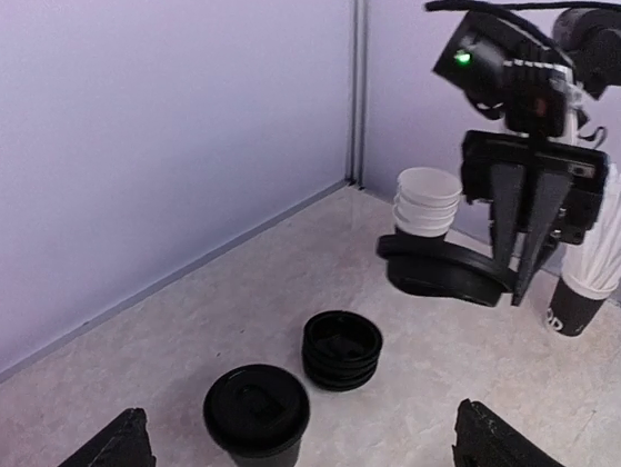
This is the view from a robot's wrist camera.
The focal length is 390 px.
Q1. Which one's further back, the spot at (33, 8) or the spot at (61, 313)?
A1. the spot at (61, 313)

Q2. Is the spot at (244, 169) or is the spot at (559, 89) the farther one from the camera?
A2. the spot at (244, 169)

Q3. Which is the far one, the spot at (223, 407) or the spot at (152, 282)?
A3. the spot at (152, 282)

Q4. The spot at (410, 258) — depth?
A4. 212 mm

